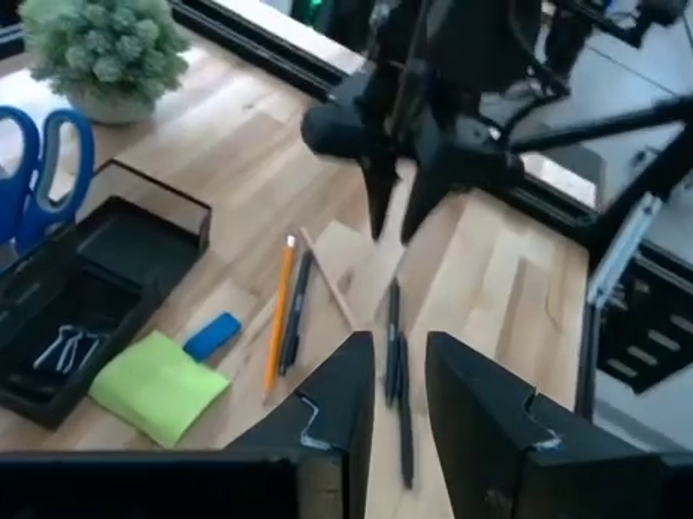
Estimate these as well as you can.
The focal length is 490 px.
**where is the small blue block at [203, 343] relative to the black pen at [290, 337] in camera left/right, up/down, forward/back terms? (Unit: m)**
Left: 0.067 m, down: 0.001 m, back: 0.031 m

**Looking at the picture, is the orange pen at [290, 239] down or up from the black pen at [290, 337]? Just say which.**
Up

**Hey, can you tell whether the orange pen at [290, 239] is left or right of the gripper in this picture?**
Left

